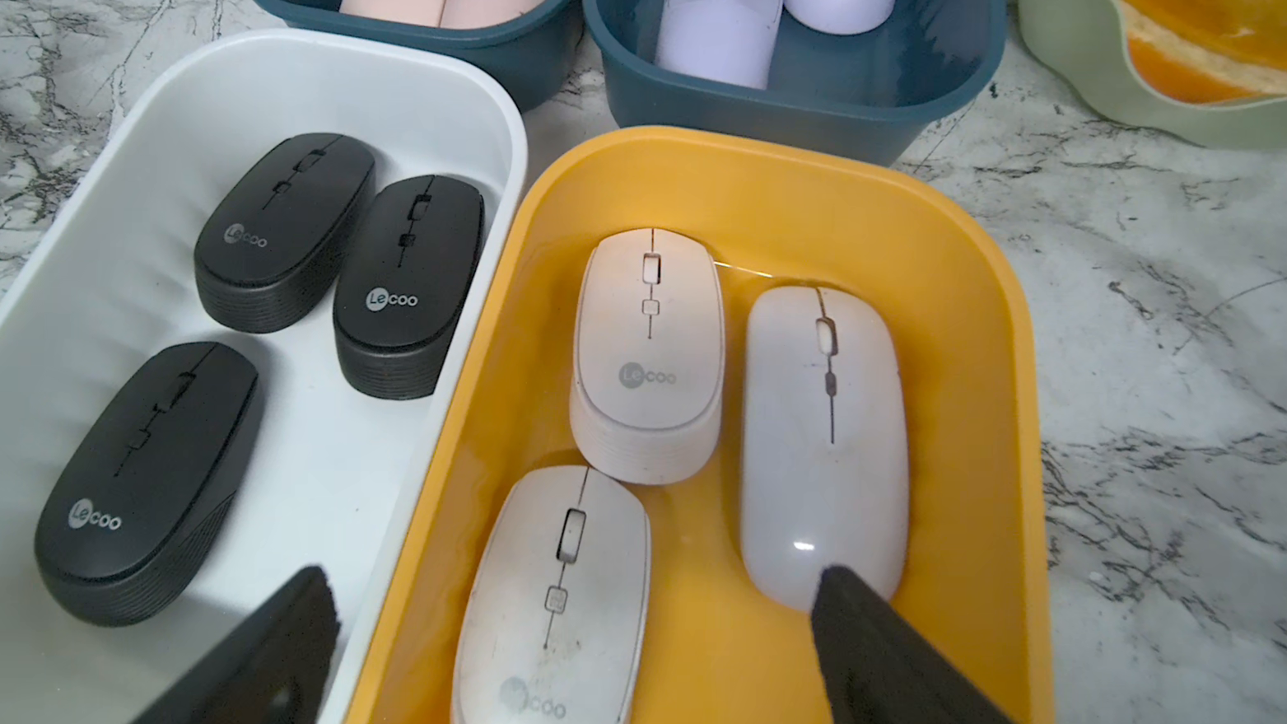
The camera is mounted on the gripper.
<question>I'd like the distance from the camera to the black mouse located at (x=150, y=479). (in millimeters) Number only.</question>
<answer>200</answer>
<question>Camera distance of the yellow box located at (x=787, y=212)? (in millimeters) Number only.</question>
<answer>214</answer>
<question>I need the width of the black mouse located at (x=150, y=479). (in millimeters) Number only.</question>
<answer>58</answer>
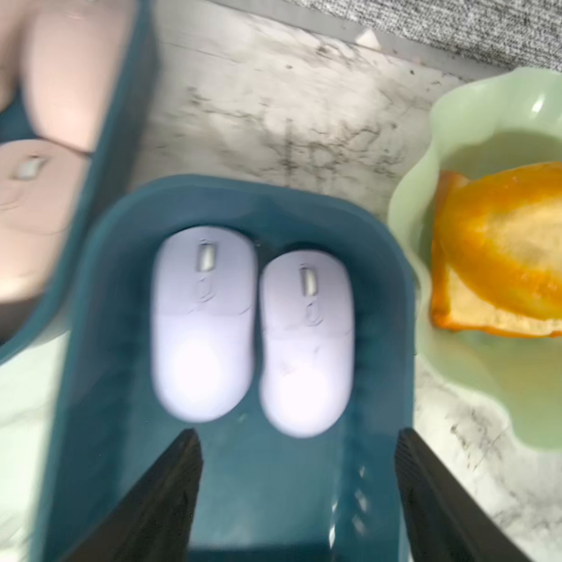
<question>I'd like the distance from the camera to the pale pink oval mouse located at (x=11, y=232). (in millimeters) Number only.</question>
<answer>167</answer>
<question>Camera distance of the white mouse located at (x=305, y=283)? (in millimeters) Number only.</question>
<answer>191</answer>
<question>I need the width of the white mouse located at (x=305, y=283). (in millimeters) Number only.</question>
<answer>54</answer>
